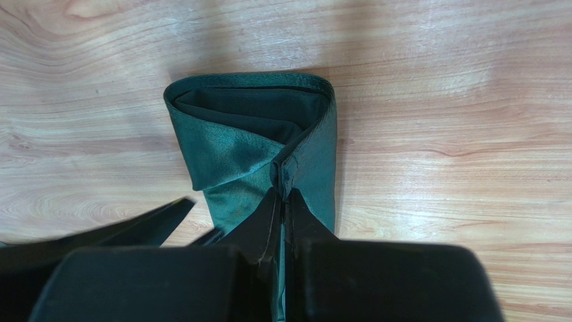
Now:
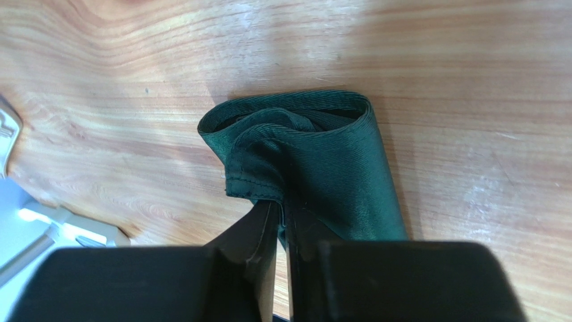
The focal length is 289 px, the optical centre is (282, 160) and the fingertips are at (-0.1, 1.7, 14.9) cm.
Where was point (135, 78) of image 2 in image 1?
[85, 81]
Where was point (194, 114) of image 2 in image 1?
[140, 106]
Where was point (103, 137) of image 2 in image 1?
[50, 143]
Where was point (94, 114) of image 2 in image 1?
[42, 121]
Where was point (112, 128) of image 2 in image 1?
[61, 132]
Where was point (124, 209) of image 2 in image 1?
[72, 221]
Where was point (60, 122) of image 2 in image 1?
[0, 136]
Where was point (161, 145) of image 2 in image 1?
[112, 140]
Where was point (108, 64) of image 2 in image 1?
[59, 71]
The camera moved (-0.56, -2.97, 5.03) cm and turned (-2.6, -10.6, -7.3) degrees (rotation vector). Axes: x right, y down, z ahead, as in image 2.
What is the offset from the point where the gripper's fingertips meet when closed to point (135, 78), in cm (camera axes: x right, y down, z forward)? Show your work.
In image 1: (85, 81)
Lens distortion: small
Without the rotation = (85, 81) rotated by (2.6, 10.6, 7.3) degrees = (164, 56)
Parallax in x = 164 - 135 = 29 px
Pixels from centre = 164 - 282 = -118 px
Depth = (focal length * move right - pixels from centre * move ahead) / parallax = (289 * (-0.56) - (-118) * 5.03) / 29 = (-161.84 - (-593.54)) / 29 = 431.7 / 29 = 14.9 cm
Right of the camera = (x - centre x) * depth / focal length = (135 - 282) * 14.9 / 289 = -7.6 cm
Down from the camera = (y - centre y) * depth / focal length = (78 - 160) * 14.9 / 289 = -4.2 cm
Offset = (right, down, depth) - fingertips = (-7.6, -4.2, 14.9) - (-0.1, 1.7, 14.9) = (-7.5, -5.9, 0.0) cm
Is that point where the fingertips would close? no
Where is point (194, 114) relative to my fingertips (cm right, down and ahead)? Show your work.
In image 1: (140, 106)
Lens distortion: small
Without the rotation = (140, 106) rotated by (2.6, 10.6, 7.3) degrees = (208, 83)
Parallax in y = 83 - 114 = -31 px
Pixels from centre = 83 - 160 = -77 px
Depth = (focal length * move down - pixels from centre * move ahead) / parallax = (289 * (-2.97) - (-77) * 5.03) / (-31) = (-858.33 - (-387.31)) / (-31) = -471.02 / (-31) = 15.2 cm
Right of the camera = (x - centre x) * depth / focal length = (194 - 282) * 15.2 / 289 = -4.6 cm
Down from the camera = (y - centre y) * depth / focal length = (114 - 160) * 15.2 / 289 = -2.4 cm
Offset = (right, down, depth) - fingertips = (-4.6, -2.4, 15.2) - (-0.1, 1.7, 14.9) = (-4.5, -4.1, 0.3) cm
Is that point where the fingertips would close? no
